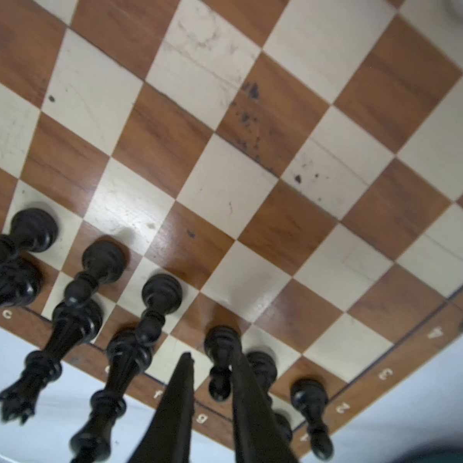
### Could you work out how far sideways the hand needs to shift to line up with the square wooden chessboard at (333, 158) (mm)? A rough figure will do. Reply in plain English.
The left/right gap between the gripper fingers and the square wooden chessboard at (333, 158) measures 41 millimeters right.

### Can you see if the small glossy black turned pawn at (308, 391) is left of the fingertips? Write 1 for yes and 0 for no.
0

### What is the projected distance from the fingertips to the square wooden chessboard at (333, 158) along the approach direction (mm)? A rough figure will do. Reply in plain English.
In the gripper's forward direction, the gap from the tips to the square wooden chessboard at (333, 158) measures 19 millimeters.

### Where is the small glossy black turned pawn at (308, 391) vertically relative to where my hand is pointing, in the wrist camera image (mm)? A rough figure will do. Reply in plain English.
In the wrist view, the vertical jog that puts the tool tip in line with the small glossy black turned pawn at (308, 391) is 23 millimeters down.

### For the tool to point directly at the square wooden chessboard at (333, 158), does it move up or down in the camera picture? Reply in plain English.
In the wrist camera image, pointing straight at the square wooden chessboard at (333, 158) requires the gripper to move up.

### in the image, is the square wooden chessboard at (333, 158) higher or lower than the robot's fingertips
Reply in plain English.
In the image, the square wooden chessboard at (333, 158) appears higher than the robot's fingertips.

